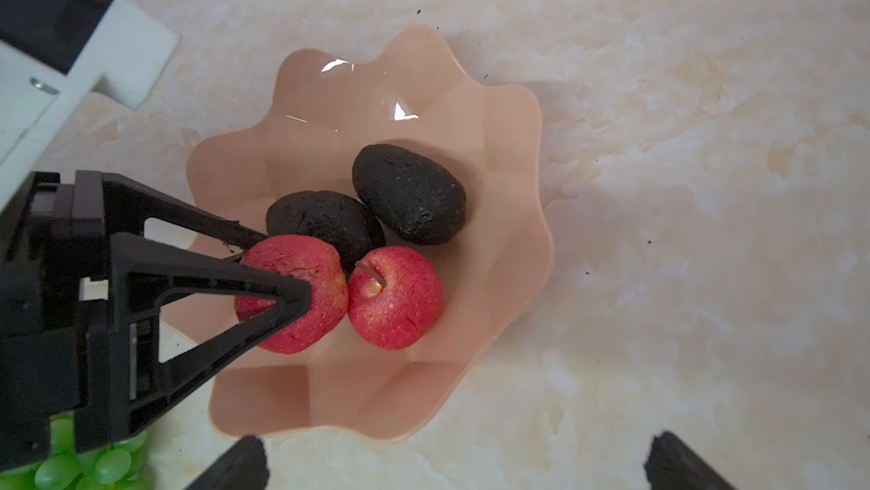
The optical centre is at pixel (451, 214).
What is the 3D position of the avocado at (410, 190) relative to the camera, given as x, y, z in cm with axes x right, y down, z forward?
(-2.6, -1.7, 24.7)
